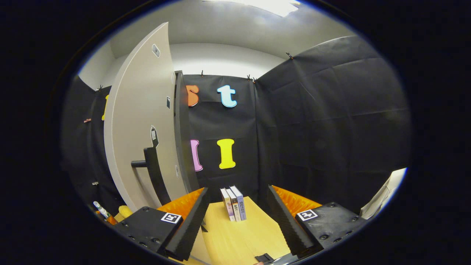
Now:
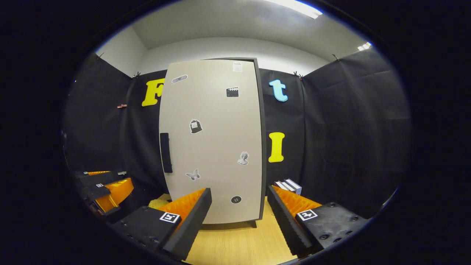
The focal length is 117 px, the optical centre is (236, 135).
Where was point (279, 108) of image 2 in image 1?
[228, 114]
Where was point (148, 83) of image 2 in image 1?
[106, 97]
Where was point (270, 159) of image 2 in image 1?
[221, 166]
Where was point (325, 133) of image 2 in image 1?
[277, 136]
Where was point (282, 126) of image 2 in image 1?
[232, 132]
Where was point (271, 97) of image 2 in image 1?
[218, 104]
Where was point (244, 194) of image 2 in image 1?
hidden
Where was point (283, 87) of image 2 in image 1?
[233, 92]
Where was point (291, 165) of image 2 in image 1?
[246, 170]
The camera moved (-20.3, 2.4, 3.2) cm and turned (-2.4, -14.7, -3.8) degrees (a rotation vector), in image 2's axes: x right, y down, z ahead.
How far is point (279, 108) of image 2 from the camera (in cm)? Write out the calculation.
Same point in image 1: (228, 114)
Lens distortion: too large to triangulate
Depth ≈ 106.1 cm
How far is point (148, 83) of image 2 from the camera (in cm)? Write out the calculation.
Same point in image 1: (106, 97)
Lens distortion: too large to triangulate
Depth ≈ 66.7 cm
